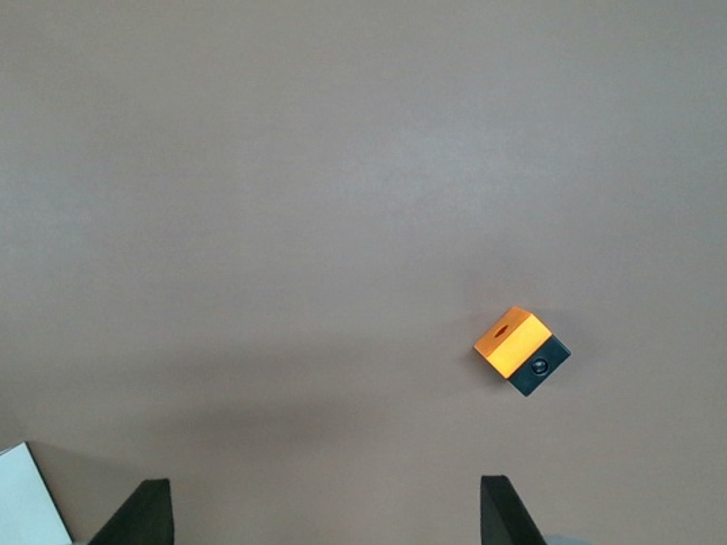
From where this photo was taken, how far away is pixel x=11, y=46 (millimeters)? 636
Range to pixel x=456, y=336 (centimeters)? 65.2
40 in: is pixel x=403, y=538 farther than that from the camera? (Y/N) N
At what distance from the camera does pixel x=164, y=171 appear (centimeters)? 64.4
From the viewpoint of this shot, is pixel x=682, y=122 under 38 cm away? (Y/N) N
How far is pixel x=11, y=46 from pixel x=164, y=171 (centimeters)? 23.5
